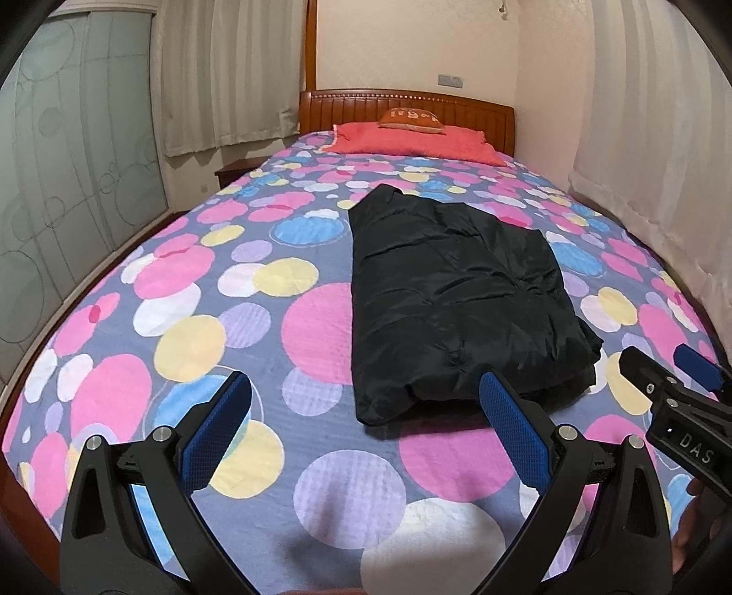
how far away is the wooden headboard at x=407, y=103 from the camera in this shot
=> Close to 151.8 centimetres.
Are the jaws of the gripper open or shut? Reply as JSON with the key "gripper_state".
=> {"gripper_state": "open"}
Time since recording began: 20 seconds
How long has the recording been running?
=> 20 seconds
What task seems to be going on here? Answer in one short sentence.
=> The gripper seems to be about to fold or pick up the black cloth.
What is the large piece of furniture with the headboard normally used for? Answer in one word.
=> Sleeping
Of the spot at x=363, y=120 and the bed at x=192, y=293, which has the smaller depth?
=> The bed at x=192, y=293 is closer.
